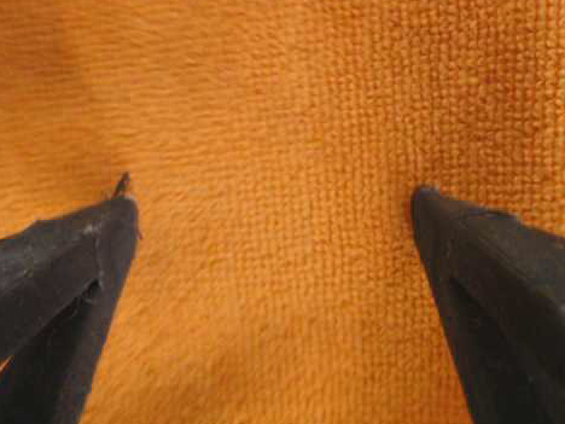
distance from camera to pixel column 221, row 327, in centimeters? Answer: 18.2 centimeters.
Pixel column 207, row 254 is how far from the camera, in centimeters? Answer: 17.7 centimeters.
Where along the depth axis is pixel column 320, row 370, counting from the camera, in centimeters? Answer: 18.0 centimeters.
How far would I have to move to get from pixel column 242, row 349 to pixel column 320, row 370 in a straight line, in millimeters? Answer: 19 millimeters.
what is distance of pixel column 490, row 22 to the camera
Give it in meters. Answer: 0.153 meters.
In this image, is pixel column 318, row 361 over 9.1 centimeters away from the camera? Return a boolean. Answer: True
